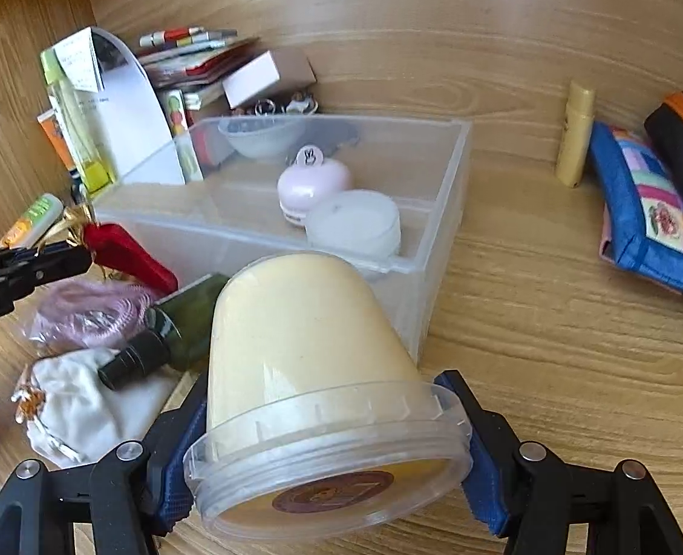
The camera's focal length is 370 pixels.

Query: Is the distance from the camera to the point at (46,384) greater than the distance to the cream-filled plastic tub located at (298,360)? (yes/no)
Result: yes
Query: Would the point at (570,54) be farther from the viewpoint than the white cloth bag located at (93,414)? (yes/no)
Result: yes
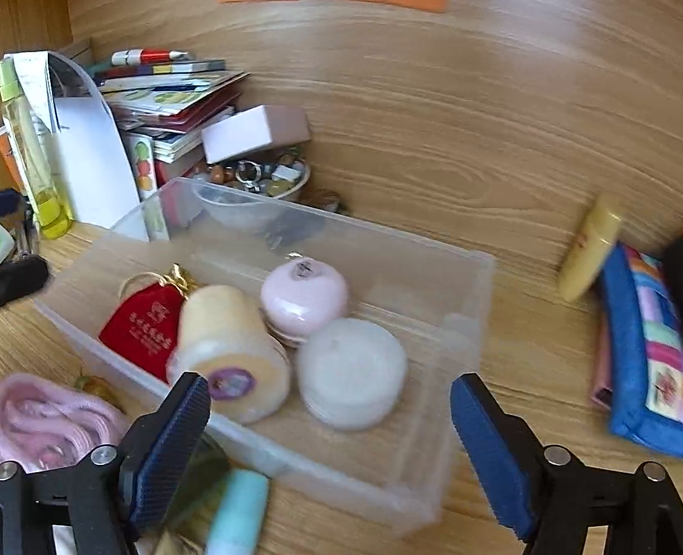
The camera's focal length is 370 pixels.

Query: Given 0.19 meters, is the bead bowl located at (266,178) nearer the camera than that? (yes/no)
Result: no
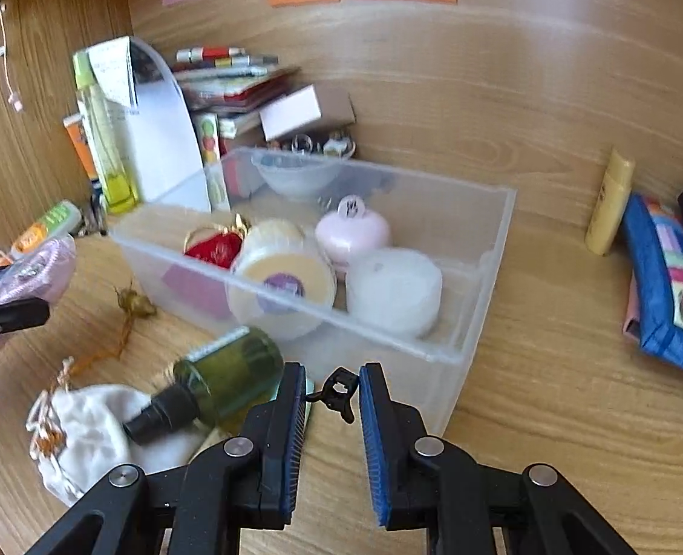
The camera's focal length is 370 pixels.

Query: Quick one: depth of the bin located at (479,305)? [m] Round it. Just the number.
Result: 0.16
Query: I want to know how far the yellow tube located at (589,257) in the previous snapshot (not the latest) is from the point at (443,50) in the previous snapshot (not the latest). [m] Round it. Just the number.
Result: 0.21
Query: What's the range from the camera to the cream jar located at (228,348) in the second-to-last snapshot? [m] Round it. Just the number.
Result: 0.17
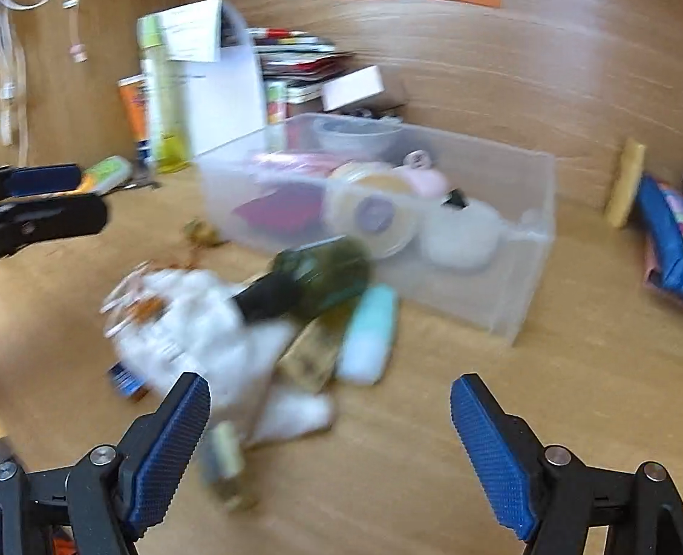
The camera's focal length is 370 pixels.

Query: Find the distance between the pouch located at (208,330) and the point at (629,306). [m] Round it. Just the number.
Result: 0.30
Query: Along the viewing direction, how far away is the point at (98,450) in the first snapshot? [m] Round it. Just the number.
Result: 0.13
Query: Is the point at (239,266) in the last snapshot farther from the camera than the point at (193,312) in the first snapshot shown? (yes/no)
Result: yes
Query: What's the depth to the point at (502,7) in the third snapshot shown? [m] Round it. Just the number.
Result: 0.25
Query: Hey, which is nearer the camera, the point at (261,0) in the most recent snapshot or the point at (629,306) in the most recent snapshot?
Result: point at (629,306) in the most recent snapshot
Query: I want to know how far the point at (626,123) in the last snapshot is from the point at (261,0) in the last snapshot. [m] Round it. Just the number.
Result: 0.50
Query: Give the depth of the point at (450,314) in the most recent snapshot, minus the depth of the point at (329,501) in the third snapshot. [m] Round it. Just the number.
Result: 0.06
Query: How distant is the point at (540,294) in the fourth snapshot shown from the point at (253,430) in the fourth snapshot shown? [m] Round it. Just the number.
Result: 0.22
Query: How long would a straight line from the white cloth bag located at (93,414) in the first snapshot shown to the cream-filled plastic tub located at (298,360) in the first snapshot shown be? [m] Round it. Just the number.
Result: 0.13
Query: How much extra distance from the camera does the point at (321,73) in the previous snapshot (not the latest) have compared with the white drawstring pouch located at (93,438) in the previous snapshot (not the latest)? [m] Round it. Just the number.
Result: 0.25
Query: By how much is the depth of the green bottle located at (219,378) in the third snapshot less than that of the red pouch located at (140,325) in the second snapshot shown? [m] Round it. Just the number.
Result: 0.06
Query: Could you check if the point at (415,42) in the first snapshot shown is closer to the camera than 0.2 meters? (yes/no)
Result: no
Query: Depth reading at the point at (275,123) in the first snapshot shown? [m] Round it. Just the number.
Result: 0.31
